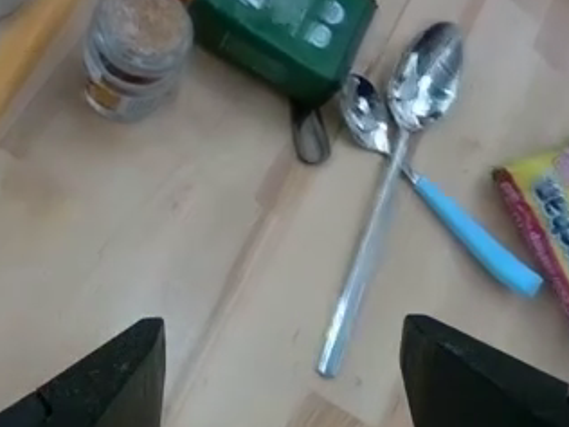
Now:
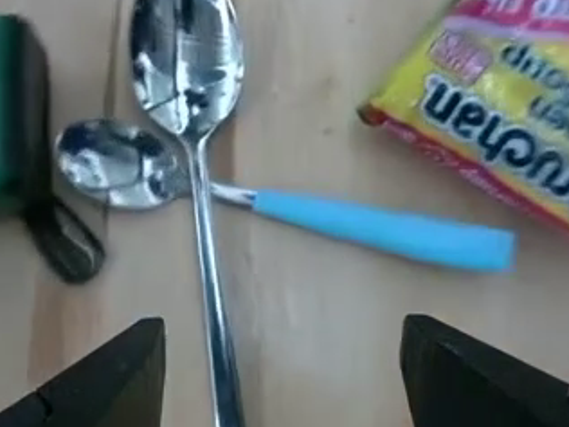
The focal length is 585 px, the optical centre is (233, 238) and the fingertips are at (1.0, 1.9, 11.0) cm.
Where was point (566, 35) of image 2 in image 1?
out of view
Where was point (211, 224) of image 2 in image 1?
[392, 179]
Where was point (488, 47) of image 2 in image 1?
out of view
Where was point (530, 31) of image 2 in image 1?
out of view
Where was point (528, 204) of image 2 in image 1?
[556, 269]
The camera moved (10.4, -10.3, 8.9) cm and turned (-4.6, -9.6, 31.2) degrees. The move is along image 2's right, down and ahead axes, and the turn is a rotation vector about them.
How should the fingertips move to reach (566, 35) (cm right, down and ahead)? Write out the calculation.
Same point in image 1: out of view, so can't triangulate
Estimated depth ≈ 17.9 cm
Right of the camera = (x - centre x) · depth / focal length = (566 - 233) · 17.9 / 585 = 10.2 cm
Down from the camera = (y - centre y) · depth / focal length = (35 - 238) · 17.9 / 585 = -6.2 cm
From the fingertips = (right, down, depth) - fingertips = (10.2, -6.2, 17.9) - (1.0, 1.9, 11.0) = (9.2, -8.1, 6.9) cm
If I closed now, would that point be between the fingertips? no
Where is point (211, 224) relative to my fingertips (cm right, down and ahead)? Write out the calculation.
Same point in image 1: (392, 179)
Lens distortion: small
Corrected for the turn = (392, 179) rotated by (4.6, 9.6, -31.2) degrees = (430, 22)
Parallax in x = 430 - 211 = 219 px
Pixels from centre = 430 - 233 = 197 px
Depth = (focal length · move right - pixels from centre · move ahead) / parallax = (585 · 10.4 - 197 · 8.9) / 219 = (6084 - 1753.3) / 219 = 4330.7 / 219 = 19.8 cm
Right of the camera = (x - centre x) · depth / focal length = (211 - 233) · 19.8 / 585 = -0.7 cm
Down from the camera = (y - centre y) · depth / focal length = (224 - 238) · 19.8 / 585 = -0.5 cm
From the fingertips = (right, down, depth) - fingertips = (-0.7, -0.5, 19.8) - (1.0, 1.9, 11.0) = (-1.7, -2.4, 8.8) cm
If I closed now, would that point be between the fingertips? no
